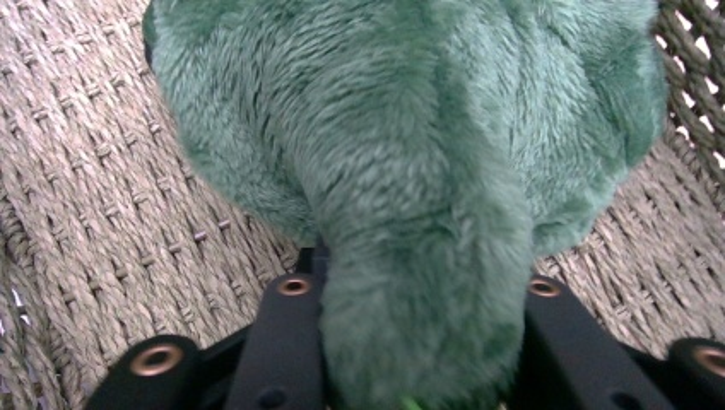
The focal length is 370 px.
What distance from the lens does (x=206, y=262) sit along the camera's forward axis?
142 millimetres

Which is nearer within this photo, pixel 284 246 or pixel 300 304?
pixel 300 304

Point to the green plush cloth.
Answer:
[402,144]

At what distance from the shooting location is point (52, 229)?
0.464 feet

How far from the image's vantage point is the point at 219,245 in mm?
144

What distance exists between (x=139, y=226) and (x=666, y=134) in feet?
0.721

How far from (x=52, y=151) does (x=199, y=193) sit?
2.43 inches

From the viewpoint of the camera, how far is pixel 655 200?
0.501 feet

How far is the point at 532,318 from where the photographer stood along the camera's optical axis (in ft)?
0.227

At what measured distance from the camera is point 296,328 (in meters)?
0.068

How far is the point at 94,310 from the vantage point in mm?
138

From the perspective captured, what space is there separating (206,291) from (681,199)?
0.196m

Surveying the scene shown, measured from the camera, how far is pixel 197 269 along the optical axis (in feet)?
0.465

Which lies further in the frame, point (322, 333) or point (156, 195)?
point (156, 195)

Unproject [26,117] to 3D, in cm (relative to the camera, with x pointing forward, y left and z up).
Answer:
(14.9, 13.6, 3.6)

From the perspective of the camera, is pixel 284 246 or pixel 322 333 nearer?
pixel 322 333

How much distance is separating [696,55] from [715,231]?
71 mm

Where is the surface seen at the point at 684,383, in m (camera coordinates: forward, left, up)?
(0.061, -0.053, -0.029)

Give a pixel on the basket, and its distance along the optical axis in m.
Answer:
[93, 190], 0.145 m
